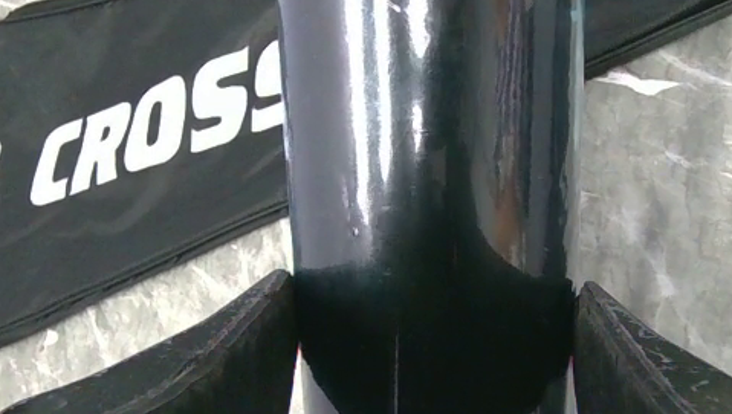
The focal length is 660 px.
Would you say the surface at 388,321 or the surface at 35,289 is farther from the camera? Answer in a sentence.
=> The surface at 35,289 is further away.
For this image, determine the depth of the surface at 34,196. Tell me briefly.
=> Roughly 44.9 cm.
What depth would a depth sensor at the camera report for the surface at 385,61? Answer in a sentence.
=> Its depth is about 11.7 cm.
